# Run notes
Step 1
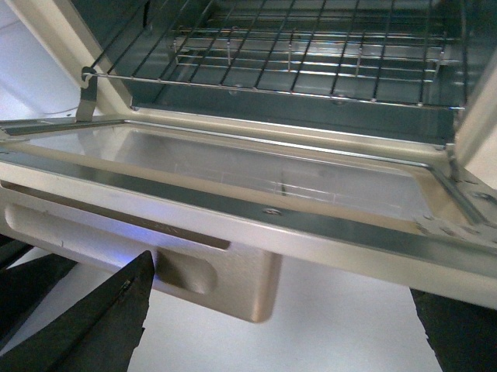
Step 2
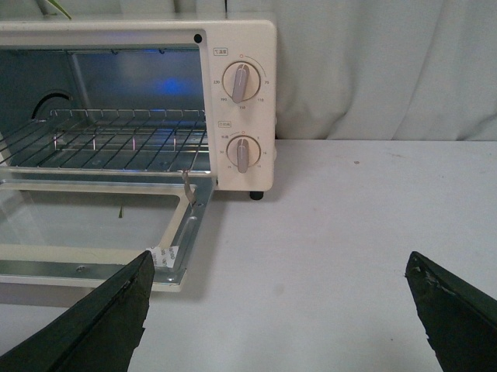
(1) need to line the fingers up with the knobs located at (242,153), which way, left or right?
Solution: Left.
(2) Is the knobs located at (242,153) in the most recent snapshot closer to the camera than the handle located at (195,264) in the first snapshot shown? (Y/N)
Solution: N.
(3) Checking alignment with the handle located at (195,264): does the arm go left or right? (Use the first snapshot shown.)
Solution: Left.
